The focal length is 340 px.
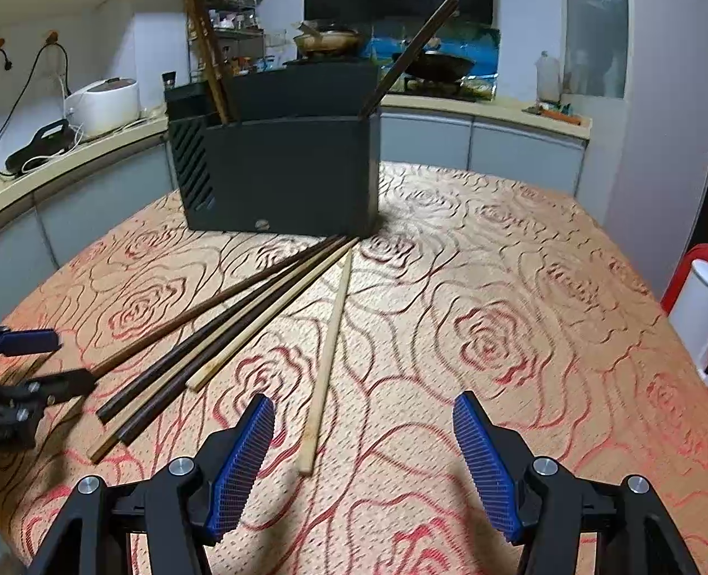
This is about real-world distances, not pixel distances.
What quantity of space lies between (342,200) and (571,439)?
0.254 m

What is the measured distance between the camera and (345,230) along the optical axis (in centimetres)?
31.4

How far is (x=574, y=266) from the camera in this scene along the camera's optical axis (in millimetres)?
286

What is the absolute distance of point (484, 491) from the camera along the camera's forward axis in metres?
0.078

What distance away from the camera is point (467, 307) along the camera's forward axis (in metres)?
0.233

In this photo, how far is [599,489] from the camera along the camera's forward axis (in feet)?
0.197

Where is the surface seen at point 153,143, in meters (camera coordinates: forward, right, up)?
(0.773, -0.553, 0.408)

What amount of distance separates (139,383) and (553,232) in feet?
1.375

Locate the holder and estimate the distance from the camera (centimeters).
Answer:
(284,172), 29.3 centimeters

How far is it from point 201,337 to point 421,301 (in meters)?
0.151

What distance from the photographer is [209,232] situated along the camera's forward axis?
345mm

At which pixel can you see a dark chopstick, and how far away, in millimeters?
(412, 50), 205 millimeters

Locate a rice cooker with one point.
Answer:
(103, 103)

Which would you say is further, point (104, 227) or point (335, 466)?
point (104, 227)

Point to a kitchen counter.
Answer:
[77,161]

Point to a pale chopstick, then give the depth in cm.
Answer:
(327, 350), 19.8 cm

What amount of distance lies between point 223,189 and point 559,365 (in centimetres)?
32.6

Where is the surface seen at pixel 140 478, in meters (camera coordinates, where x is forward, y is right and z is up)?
(0.123, -0.105, -0.090)

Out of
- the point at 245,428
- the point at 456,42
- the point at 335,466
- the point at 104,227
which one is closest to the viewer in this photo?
the point at 245,428

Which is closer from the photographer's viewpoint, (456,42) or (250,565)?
(250,565)

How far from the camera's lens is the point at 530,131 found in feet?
2.950

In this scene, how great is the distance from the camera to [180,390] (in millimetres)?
170
